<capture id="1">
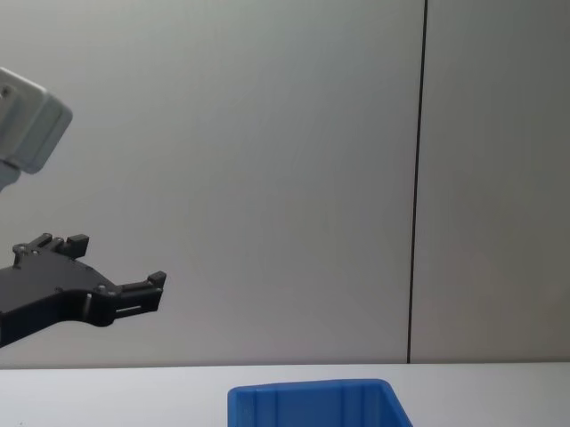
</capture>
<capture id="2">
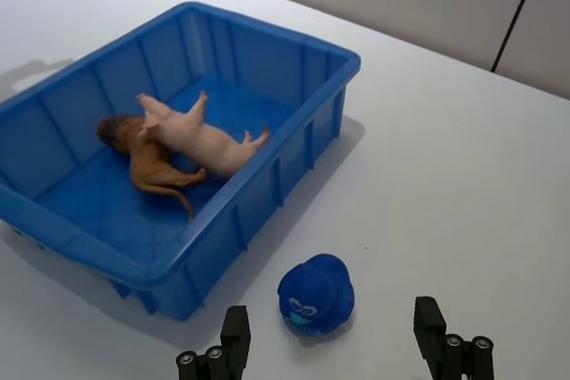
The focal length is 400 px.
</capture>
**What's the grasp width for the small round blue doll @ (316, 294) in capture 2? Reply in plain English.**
To fit around the small round blue doll @ (316, 294) in capture 2, the fingers should spread 1.8in.

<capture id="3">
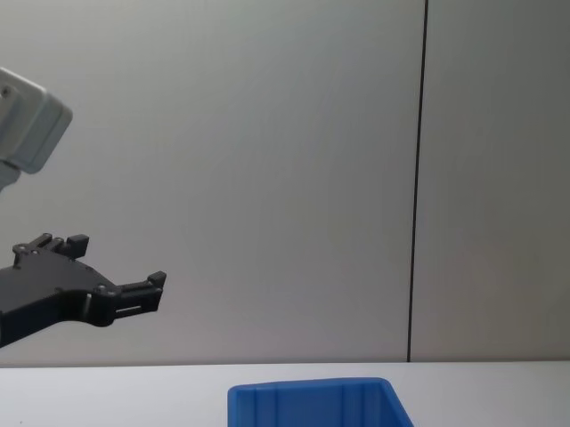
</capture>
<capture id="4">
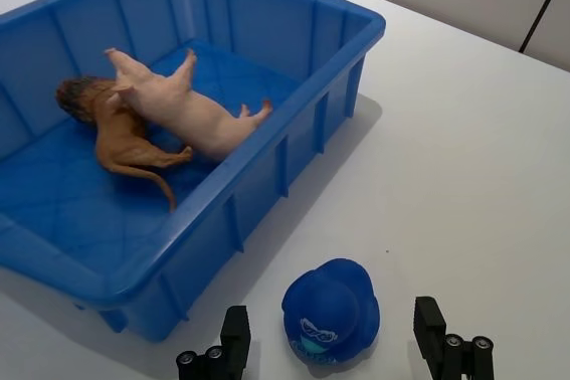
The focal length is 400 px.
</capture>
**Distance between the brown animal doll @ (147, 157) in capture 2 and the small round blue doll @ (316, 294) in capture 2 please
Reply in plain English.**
Measured point to point, the brown animal doll @ (147, 157) in capture 2 and the small round blue doll @ (316, 294) in capture 2 are 6.3in apart.

